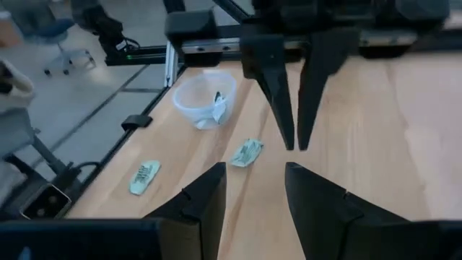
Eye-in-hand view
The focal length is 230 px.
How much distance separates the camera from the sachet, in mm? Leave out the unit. 324
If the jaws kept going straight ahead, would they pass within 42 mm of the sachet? no
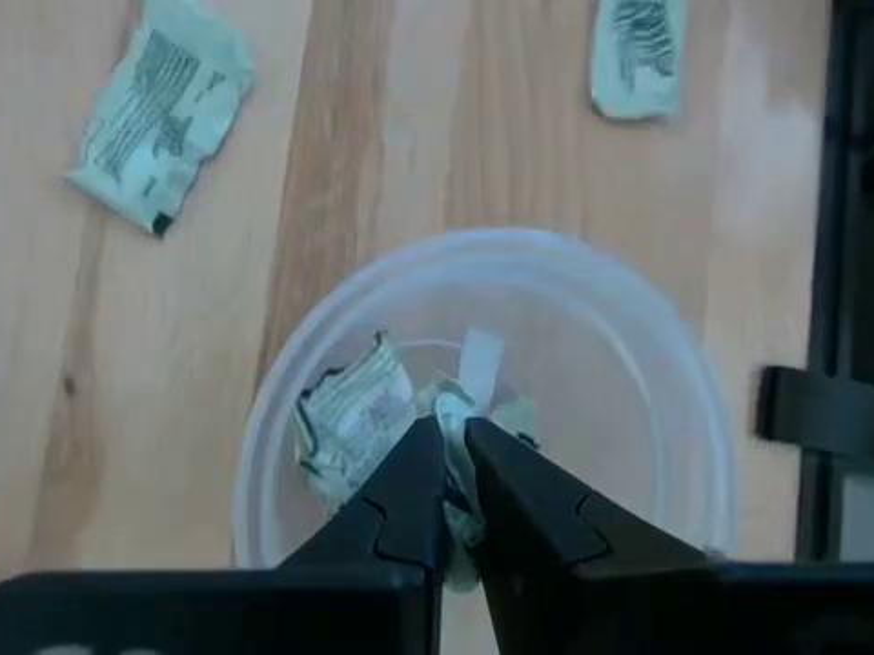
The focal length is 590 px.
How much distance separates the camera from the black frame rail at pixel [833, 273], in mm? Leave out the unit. 206
